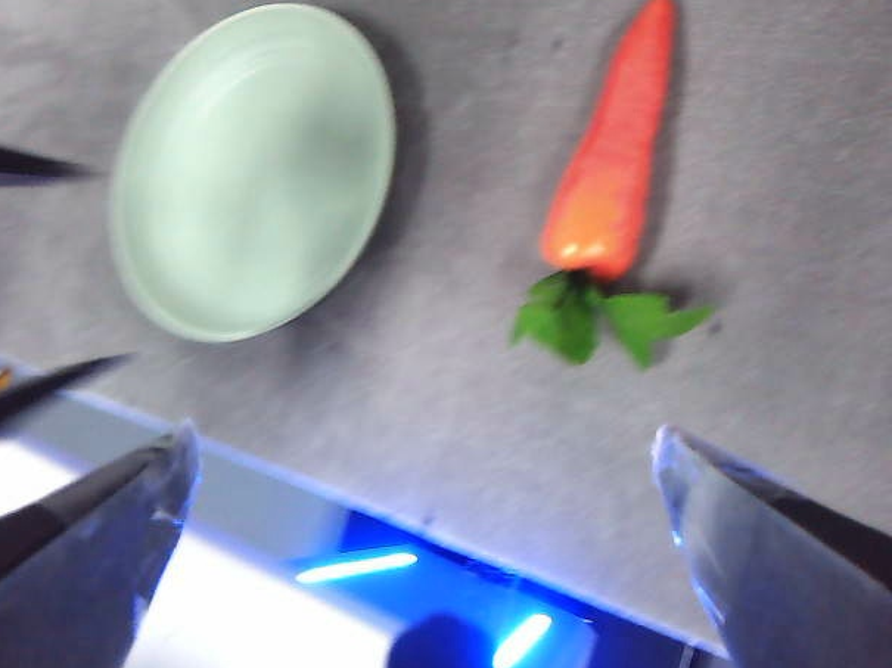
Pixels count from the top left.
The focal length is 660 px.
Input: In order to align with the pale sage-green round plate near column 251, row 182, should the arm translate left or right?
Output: Left
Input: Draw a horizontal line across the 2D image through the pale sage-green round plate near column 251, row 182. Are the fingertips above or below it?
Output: Below
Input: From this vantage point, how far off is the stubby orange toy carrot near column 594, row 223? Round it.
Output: Approximately 11 inches
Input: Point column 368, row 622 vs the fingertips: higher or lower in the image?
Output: Lower
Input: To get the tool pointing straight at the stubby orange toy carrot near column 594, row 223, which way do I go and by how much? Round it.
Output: 3 inches right; 0 inches up
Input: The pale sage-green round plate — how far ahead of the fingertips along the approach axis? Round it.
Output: Approximately 12 inches
